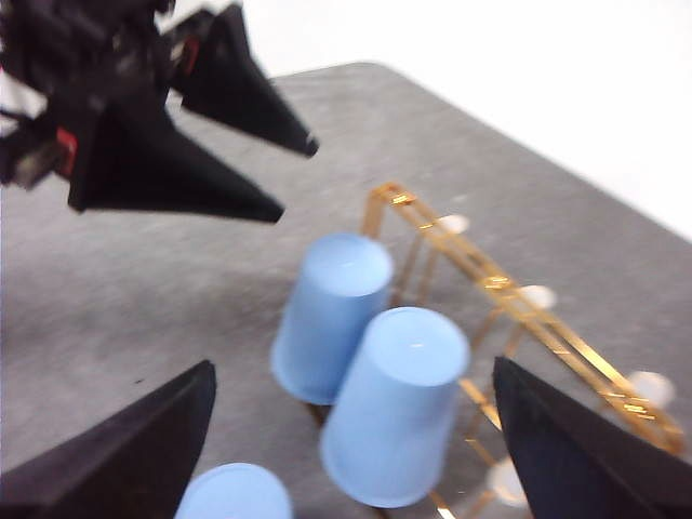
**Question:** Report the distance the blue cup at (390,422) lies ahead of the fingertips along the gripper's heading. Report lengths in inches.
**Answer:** 4.4 in forward.

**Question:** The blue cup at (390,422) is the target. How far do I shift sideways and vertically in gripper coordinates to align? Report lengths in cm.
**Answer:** Shift 1.9 cm to the right and 10.8 cm down.

